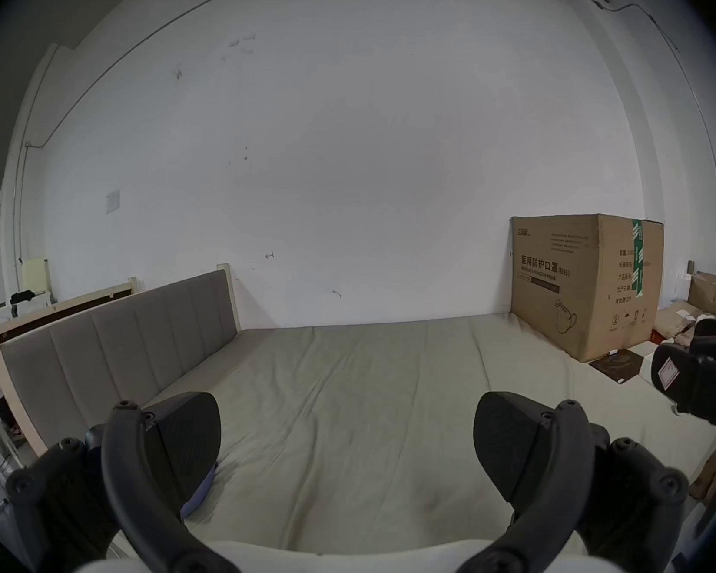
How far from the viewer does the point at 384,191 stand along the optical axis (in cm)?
110.3

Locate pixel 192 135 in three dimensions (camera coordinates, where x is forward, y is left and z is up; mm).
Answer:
(1077, 987, 910)

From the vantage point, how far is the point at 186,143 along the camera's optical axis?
1.088m

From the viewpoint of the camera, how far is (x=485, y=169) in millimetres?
1034

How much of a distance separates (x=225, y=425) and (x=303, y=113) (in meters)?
1.352

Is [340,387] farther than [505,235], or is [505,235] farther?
[505,235]

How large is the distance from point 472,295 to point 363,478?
1030 mm

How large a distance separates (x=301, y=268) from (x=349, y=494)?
1019 mm

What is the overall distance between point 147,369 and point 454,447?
93.1cm

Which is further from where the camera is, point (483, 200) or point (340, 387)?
point (483, 200)

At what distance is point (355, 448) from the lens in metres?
0.463

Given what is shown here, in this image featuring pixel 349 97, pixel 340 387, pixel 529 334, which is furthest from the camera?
pixel 349 97

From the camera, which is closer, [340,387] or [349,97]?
[340,387]

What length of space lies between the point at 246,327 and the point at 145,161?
136.0 centimetres

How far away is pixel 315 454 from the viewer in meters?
0.449

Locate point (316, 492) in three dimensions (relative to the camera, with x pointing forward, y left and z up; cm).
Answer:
(34.9, 7.1, -38.2)

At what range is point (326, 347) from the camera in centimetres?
99.0

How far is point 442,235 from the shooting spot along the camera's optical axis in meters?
1.129

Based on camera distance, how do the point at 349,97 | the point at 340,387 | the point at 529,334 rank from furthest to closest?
the point at 349,97
the point at 529,334
the point at 340,387

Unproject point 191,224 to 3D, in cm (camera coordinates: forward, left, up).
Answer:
(119.3, 96.5, 35.7)

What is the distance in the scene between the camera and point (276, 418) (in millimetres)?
566

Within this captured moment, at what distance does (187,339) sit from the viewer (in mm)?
830

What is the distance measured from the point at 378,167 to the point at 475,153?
49.9 centimetres
